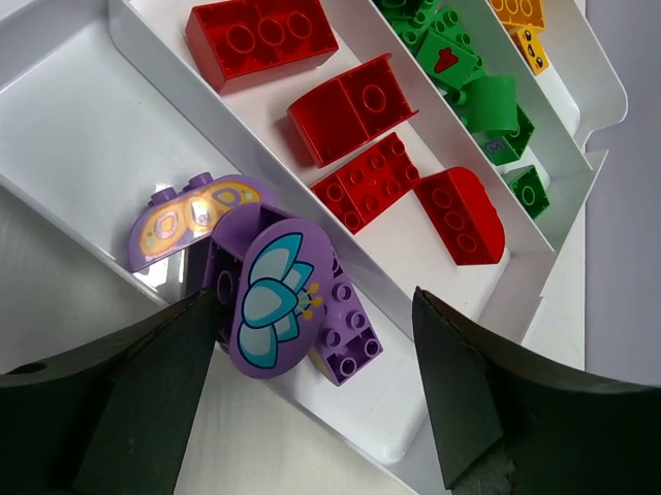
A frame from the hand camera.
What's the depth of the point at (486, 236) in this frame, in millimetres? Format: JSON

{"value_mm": 231}

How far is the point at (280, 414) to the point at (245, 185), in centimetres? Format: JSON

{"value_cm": 11.7}

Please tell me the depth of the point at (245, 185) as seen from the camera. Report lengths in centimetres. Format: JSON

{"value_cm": 16.5}

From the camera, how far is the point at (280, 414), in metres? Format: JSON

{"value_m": 0.205}

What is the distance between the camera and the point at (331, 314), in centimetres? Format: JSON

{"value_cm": 19.6}

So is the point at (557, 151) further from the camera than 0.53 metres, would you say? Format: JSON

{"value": false}

